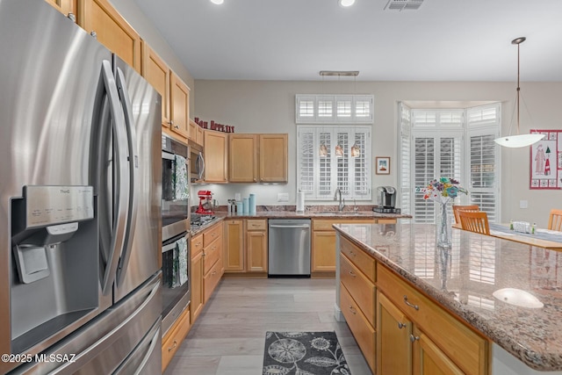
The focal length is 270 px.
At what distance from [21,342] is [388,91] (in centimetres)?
497

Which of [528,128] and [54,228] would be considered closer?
[54,228]

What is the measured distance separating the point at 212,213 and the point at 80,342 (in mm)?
3072

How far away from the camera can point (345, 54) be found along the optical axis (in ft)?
11.9

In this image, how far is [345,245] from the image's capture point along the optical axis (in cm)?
234

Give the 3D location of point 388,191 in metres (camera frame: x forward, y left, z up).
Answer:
(4.20, -1.68, -0.07)

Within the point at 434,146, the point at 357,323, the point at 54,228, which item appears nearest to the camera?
the point at 54,228

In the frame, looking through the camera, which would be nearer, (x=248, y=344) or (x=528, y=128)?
(x=248, y=344)

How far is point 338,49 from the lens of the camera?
3.47m

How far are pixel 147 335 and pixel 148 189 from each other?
70cm

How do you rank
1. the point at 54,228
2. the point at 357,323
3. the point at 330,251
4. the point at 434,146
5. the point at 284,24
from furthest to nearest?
the point at 434,146 > the point at 330,251 > the point at 284,24 > the point at 357,323 > the point at 54,228

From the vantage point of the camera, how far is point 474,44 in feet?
10.9

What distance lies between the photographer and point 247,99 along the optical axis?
4492mm

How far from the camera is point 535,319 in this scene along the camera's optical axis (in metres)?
0.73

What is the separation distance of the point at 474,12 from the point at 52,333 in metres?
3.91

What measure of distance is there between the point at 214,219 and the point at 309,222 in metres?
1.37

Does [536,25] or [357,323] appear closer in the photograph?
[357,323]

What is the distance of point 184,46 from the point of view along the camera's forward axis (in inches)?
134

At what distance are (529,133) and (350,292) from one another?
4.59 meters

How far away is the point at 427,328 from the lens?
3.55ft

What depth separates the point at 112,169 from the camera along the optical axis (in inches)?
36.8

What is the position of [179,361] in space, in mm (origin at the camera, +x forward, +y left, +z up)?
(2029, 763, -1308)

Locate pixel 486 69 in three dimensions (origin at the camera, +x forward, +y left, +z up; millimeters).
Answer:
(4062, -3087, 1772)
